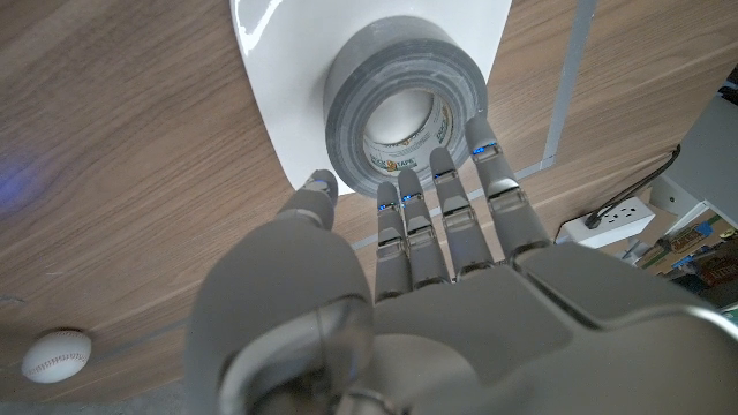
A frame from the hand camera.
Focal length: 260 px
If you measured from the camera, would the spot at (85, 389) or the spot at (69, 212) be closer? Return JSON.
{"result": "spot at (69, 212)"}
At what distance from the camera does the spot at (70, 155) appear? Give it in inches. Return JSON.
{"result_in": 9.1}
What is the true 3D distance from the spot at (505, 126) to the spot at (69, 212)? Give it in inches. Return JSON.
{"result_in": 19.6}
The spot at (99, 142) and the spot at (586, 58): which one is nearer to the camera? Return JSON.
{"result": "spot at (99, 142)"}
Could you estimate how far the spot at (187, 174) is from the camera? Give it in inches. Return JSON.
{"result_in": 10.6}
